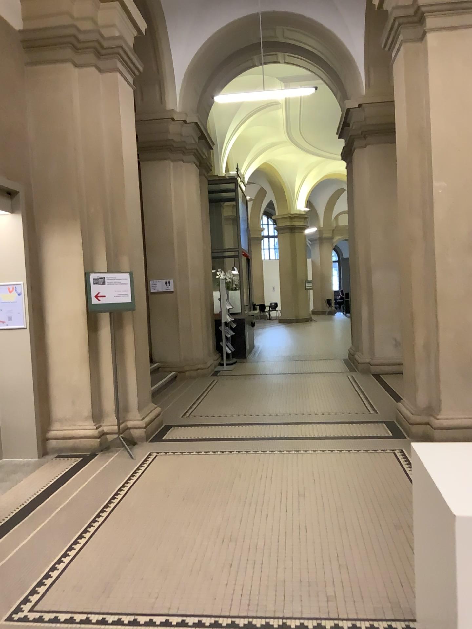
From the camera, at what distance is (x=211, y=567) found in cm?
297

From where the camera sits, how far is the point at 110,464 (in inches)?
189

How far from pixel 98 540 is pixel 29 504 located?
0.92m

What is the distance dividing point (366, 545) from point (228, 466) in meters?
1.69

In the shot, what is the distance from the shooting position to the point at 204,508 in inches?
148

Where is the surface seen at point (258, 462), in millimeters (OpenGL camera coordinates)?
(189, -1331, -4680)

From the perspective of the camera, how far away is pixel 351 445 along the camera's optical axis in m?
4.94

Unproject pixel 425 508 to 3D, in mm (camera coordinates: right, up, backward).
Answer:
(576, -599, -1605)

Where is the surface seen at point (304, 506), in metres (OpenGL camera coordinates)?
(0.48, -1.38, -3.74)

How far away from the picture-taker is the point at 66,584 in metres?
2.85

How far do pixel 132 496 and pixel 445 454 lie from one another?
2920mm

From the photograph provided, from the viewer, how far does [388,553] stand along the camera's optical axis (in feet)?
9.94

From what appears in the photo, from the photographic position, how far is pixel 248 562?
3.01 meters

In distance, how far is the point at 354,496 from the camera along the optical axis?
3842 millimetres

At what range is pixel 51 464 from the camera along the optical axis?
194 inches
